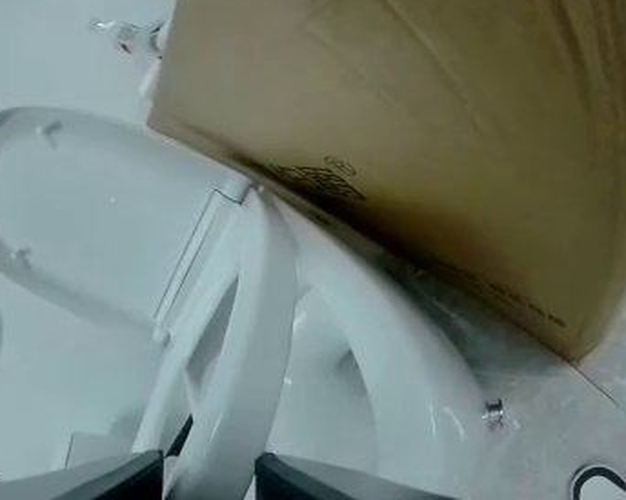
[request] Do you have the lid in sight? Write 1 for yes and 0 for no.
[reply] 1
